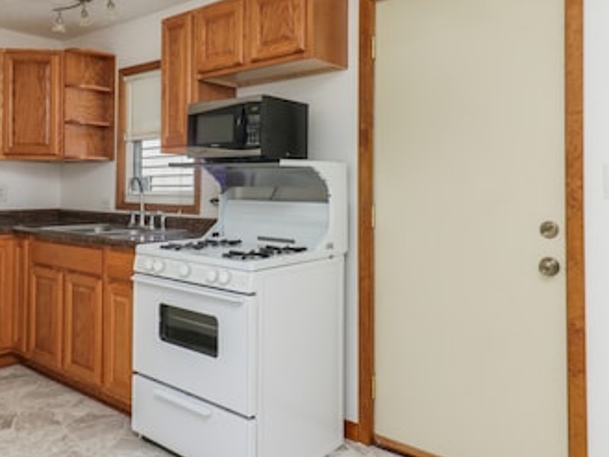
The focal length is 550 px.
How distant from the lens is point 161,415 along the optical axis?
254 centimetres

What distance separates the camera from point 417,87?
98.1 inches

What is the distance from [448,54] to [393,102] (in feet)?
1.07

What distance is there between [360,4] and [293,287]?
138cm

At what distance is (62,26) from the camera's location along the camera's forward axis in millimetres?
3412

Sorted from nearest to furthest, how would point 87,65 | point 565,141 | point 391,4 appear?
point 565,141, point 391,4, point 87,65

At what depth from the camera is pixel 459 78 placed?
2372mm

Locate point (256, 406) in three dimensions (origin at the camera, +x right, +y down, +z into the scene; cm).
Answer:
(-20, 70, 222)

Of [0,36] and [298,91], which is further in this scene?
[0,36]

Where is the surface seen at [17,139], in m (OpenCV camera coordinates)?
(-2.06, -0.64, 3.83)

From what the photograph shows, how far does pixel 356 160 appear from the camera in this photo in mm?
2691

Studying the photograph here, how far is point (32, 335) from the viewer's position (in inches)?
138

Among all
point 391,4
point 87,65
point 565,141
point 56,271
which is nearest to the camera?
point 565,141

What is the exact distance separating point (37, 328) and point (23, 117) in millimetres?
1509

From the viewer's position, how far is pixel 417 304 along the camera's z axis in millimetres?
2559

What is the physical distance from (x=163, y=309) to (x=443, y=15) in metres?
1.80

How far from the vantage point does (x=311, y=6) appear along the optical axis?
246cm

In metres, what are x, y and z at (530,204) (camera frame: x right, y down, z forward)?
(0.88, -0.10, 2.22)

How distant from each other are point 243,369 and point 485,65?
1577mm

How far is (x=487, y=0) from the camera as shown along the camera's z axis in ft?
7.45

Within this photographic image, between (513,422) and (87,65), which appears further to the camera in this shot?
(87,65)

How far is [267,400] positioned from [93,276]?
4.52 ft

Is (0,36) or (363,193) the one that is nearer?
(363,193)
